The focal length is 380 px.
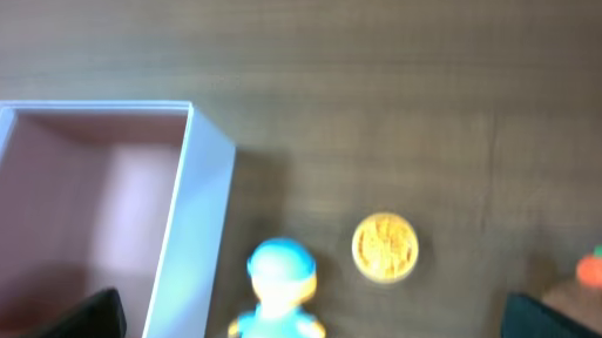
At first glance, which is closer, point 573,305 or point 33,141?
point 573,305

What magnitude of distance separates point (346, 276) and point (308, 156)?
0.378 ft

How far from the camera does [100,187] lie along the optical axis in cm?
40.0

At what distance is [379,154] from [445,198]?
7.0cm

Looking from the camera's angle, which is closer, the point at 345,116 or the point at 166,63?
the point at 345,116

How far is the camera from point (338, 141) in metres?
0.36

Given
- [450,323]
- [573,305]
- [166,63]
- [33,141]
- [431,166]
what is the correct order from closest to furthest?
[573,305] → [450,323] → [431,166] → [33,141] → [166,63]

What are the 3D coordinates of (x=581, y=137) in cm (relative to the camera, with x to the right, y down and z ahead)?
(24.0, -2.7, 31.4)

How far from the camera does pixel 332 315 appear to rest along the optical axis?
31.4 cm

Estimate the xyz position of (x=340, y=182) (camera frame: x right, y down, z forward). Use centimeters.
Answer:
(3.7, 1.2, 34.8)

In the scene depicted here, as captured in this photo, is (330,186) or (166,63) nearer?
(330,186)

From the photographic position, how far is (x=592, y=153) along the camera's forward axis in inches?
12.11

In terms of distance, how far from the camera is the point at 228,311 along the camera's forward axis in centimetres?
33.4

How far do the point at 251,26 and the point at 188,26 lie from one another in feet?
0.26

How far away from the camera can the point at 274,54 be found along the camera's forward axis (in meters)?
0.41

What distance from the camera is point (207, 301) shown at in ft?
1.10

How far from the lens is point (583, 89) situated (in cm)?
32.5

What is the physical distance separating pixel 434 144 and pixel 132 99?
32.7cm

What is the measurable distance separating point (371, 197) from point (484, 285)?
0.11 meters

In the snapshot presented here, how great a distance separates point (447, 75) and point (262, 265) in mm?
244

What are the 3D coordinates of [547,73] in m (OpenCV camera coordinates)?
(0.226, -0.088, 0.337)

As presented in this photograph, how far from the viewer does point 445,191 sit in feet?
1.06

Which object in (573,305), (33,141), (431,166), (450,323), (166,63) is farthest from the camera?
(166,63)
